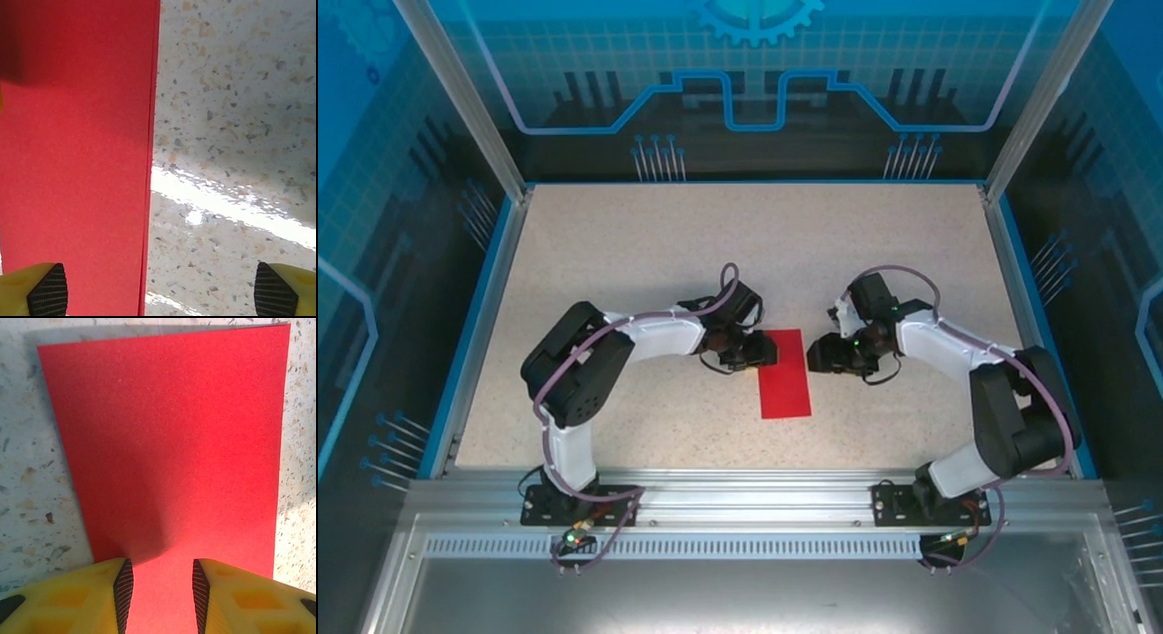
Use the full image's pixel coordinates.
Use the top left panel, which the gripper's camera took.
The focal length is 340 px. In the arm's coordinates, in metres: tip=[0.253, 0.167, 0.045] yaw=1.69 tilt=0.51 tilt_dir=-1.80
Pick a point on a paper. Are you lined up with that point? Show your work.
Paper: pixel (72, 115)
Spot straight below the gripper: (210, 219)
Offset right in the picture ~ -0.062 m
Offset up in the picture ~ 0.035 m
Picture right, in the arm's axes = (cos(yaw), sin(yaw)) = (cos(1.69), sin(1.69)) = (-0.119, 0.993)
Picture up, in the arm's axes = (-sin(yaw), cos(yaw)) = (-0.993, -0.119)
Move = offset right * picture right + offset up * picture up = -0.062 * (-0.119, 0.993) + 0.035 * (-0.993, -0.119) = (-0.027, -0.066) m
Goal = tip + move = (0.253, 0.167) + (-0.027, -0.066) = (0.226, 0.101) m
Length of the move = sqrt((-0.027)**2 + (-0.066)**2) = 0.071 m
Lined up (within 0.02 m)? 0.071 >= 0.02, so no
